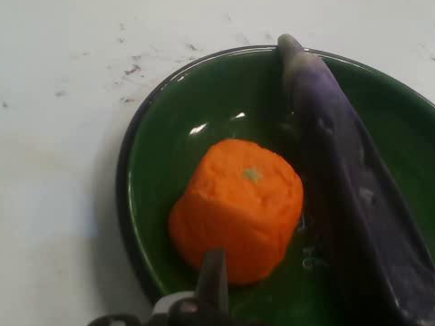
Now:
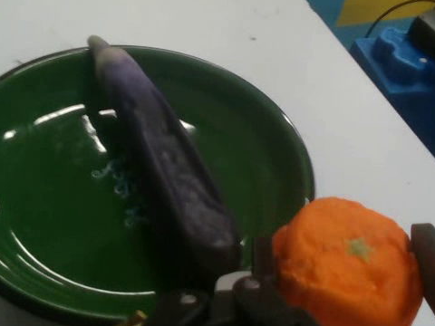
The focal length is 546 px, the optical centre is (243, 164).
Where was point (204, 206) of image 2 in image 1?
[413, 270]
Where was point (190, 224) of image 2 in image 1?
[398, 290]
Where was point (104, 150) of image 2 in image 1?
hidden
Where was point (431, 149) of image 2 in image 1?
out of view
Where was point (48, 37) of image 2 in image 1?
[221, 24]
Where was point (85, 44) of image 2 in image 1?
[259, 38]
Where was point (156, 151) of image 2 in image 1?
[355, 187]
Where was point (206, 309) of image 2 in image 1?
on the gripper
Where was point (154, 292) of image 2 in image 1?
out of view
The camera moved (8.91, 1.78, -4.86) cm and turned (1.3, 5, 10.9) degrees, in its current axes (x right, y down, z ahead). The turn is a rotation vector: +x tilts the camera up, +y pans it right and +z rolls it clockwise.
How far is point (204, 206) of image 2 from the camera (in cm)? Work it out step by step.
Match in image 1: (413, 270)
Lens distortion: small
With the camera's turn undone = (413, 270) rotated by (-1.3, -5, -10.9) degrees = (380, 251)
Disparity in x = 380 - 204 = 176 px
Pixels from centre = 380 - 243 = 137 px
Depth = (focal length · move right - pixels from centre · move ahead) / disparity = (546 · 8.91 - 137 · (-4.86)) / 176 = (4864.86 - (-665.82)) / 176 = 5530.68 / 176 = 31.4 cm
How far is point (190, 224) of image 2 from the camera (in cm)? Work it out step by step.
Match in image 1: (398, 290)
Lens distortion: small
With the camera's turn undone = (398, 290) rotated by (-1.3, -5, -10.9) degrees = (370, 273)
Disparity in x = 370 - 190 = 180 px
Pixels from centre = 370 - 243 = 127 px
Depth = (focal length · move right - pixels from centre · move ahead) / disparity = (546 · 8.91 - 127 · (-4.86)) / 180 = (4864.86 - (-617.22)) / 180 = 5482.08 / 180 = 30.5 cm
